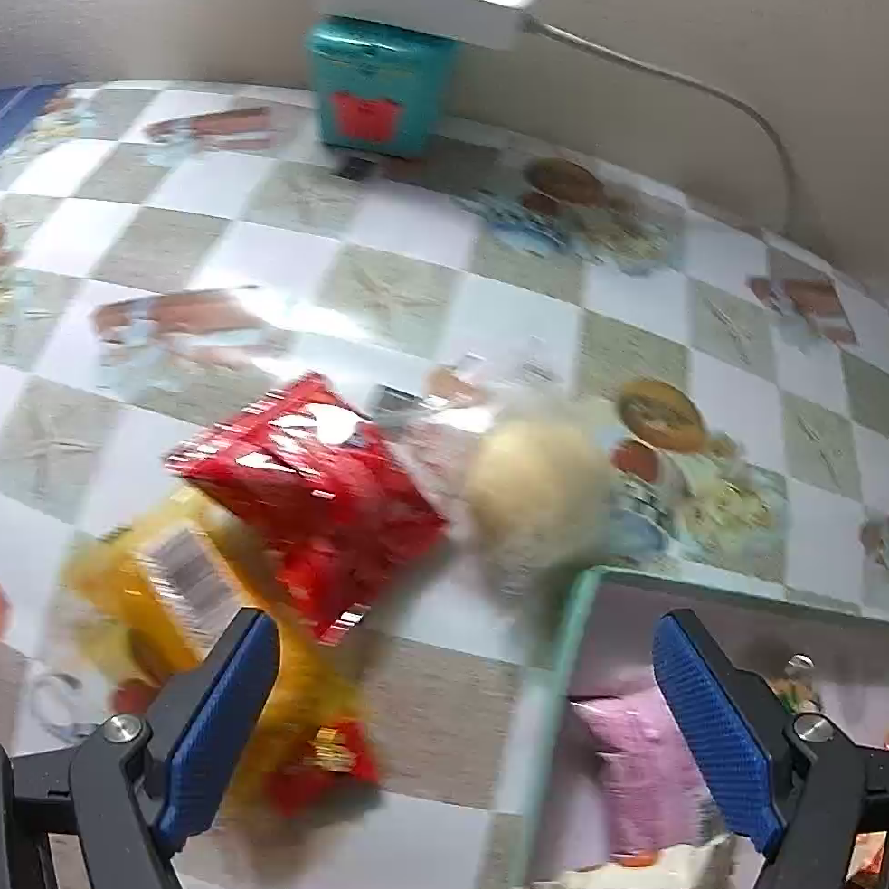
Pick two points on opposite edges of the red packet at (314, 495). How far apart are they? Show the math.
True size ≈ 8.3 cm
Opposite edges: (243, 412), (388, 580)
Size in pixels = √((388 - 243)² + (580 - 412)²) = 222 px
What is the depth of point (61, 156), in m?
0.274
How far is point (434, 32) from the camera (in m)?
0.231
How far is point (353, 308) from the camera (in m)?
0.262
